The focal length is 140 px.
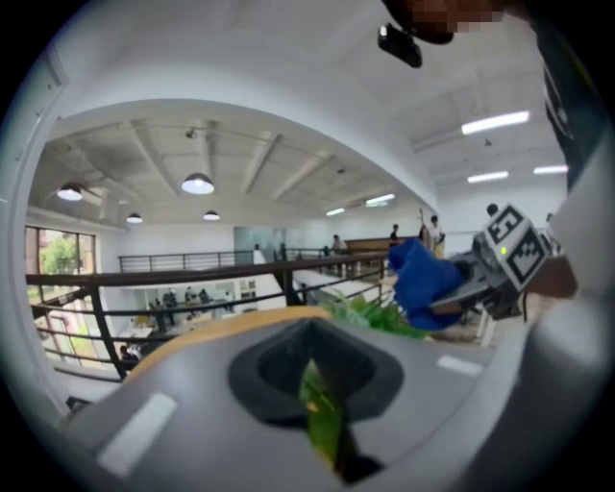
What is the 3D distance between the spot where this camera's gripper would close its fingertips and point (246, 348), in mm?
65

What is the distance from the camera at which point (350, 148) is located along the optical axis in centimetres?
136.8

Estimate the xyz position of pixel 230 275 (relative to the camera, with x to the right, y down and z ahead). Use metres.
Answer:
(-0.469, 0.168, 0.792)

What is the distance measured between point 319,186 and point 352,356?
4826 mm

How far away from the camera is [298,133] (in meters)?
1.125

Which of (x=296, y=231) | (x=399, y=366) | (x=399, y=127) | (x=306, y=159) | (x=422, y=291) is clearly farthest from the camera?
(x=296, y=231)

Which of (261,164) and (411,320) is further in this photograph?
(261,164)

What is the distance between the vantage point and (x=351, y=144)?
1.376 m

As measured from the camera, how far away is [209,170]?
3.013 m

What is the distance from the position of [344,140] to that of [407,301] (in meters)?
1.684

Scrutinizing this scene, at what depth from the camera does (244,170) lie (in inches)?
141.32

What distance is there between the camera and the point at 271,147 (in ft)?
9.072

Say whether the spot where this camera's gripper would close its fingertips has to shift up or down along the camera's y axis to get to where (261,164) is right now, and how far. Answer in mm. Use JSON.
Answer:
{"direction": "up", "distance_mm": 2172}

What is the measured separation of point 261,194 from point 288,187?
1.367m

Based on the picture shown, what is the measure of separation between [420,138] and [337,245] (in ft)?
14.006

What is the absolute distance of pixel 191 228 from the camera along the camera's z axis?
3.991 metres

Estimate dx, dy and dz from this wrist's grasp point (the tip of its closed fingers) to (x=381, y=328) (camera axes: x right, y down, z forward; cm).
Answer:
(10.5, 7.4, 8.6)

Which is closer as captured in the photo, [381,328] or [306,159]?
[381,328]

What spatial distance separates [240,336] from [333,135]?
1.685 metres

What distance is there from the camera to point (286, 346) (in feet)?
0.237

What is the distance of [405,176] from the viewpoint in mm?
2195

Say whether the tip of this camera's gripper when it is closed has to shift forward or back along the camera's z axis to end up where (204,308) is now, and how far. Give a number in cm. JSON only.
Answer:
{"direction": "forward", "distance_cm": 59.0}

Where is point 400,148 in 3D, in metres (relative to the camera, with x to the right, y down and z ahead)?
(1.730, -1.878, 2.169)

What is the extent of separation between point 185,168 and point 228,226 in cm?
231.5

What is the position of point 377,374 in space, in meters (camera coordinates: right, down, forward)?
(0.026, 0.048, 0.041)

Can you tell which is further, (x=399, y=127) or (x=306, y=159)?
(x=306, y=159)

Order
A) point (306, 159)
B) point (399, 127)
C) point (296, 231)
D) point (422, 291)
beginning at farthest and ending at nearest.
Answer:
1. point (296, 231)
2. point (306, 159)
3. point (399, 127)
4. point (422, 291)
